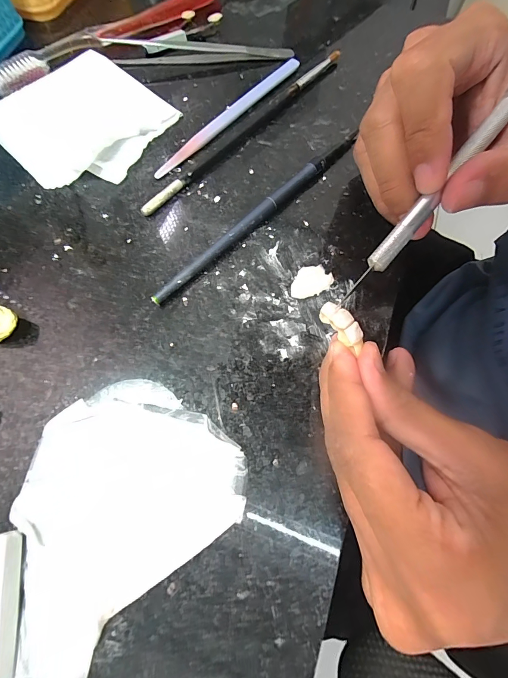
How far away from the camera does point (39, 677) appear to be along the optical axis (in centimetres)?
13.2

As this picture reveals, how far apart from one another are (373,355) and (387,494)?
0.049 m

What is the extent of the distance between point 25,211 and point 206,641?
21.8cm

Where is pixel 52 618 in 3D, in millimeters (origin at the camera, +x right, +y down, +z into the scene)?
(-71, 96, 138)

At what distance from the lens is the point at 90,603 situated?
0.138 meters

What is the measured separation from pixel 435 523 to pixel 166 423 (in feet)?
0.351

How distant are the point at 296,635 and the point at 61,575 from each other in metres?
0.089

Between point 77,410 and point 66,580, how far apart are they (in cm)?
6.1

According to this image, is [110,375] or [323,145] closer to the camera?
[110,375]

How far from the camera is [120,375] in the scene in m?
0.163

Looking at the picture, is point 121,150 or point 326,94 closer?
point 121,150

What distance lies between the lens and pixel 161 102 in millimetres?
210

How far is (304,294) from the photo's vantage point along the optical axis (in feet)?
0.573

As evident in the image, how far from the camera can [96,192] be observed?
191 millimetres

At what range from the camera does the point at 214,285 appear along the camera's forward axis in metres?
0.176

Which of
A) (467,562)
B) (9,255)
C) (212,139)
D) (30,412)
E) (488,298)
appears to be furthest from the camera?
(488,298)

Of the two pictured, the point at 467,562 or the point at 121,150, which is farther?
the point at 121,150

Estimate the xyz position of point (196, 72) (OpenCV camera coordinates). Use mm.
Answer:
(-43, -200, 227)

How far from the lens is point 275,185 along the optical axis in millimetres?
193

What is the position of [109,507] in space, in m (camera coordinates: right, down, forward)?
(-0.058, 0.065, 0.150)

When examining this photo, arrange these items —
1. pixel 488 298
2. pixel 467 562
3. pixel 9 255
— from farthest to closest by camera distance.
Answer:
pixel 488 298 > pixel 9 255 > pixel 467 562

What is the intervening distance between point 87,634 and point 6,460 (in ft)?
0.234

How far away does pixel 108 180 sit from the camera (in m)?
0.196
